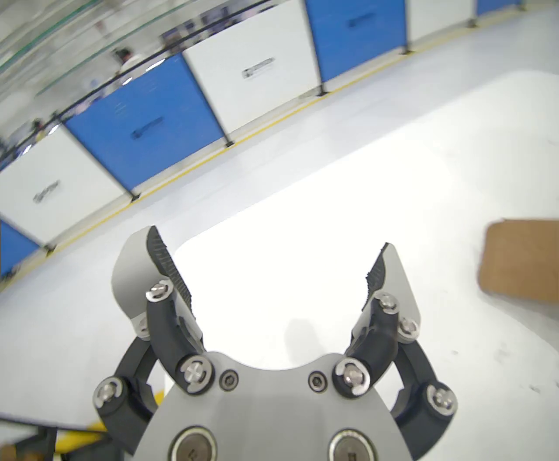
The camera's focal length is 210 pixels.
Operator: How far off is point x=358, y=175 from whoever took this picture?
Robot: 1.3 ft.
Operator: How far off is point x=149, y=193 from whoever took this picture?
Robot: 8.2 ft.
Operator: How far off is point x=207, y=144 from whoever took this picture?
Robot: 8.3 ft.
